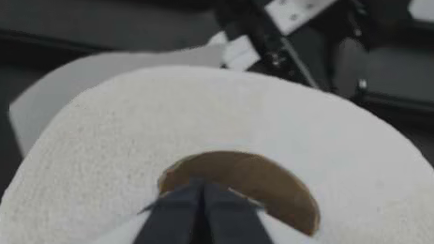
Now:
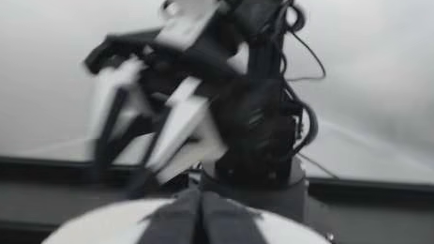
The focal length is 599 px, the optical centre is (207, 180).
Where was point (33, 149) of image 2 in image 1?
out of view
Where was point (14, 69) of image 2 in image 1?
out of view
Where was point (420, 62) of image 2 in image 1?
out of view
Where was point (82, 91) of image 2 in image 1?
out of view
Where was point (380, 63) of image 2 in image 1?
out of view
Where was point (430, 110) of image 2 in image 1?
out of view
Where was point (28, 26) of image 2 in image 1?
out of view
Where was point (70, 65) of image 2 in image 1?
out of view
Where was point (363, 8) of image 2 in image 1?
out of view
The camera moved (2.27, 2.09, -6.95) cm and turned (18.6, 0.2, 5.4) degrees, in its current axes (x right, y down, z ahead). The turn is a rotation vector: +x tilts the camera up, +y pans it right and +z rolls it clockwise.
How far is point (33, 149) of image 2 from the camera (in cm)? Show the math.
Same point in image 1: out of view, so can't triangulate
Depth ≈ 87.4 cm
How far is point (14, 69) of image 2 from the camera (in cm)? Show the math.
Same point in image 1: out of view, so can't triangulate
Depth ≈ 81.3 cm
